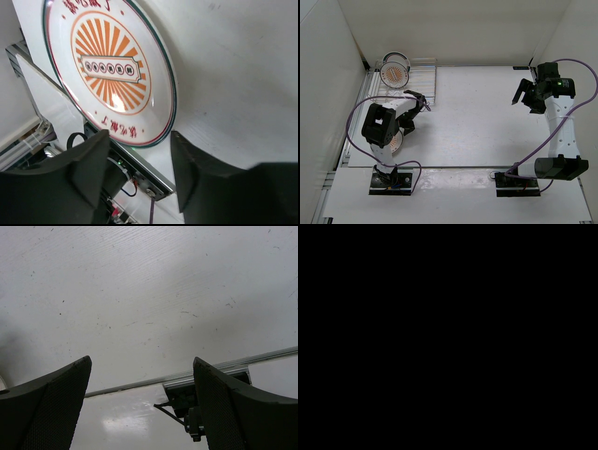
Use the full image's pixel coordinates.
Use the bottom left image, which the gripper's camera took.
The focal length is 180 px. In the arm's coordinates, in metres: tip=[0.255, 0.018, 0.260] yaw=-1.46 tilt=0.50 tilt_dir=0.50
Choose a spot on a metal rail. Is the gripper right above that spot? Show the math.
Metal rail: at (234, 365)
Spot straight below the gripper: (171, 298)
Gap right in the image ≈ 0.150 m
Gap up in the image ≈ -0.142 m
Image right, in the arm's axes = (cos(yaw), sin(yaw)) = (cos(-1.46), sin(-1.46)) = (0.111, -0.994)
Image up, in the arm's axes = (-sin(yaw), cos(yaw)) = (0.994, 0.111)
Move = gap right * image right + gap up * image up = 0.150 * (0.111, -0.994) + (-0.142) * (0.994, 0.111) = (-0.124, -0.165) m
New position = tip + move = (0.255, 0.018) + (-0.124, -0.165) = (0.131, -0.147) m
Distance to move = sqrt((-0.124)^2 + (-0.165)^2) = 0.206 m
Lined up (within 0.02 m)? 0.206 >= 0.02, so no
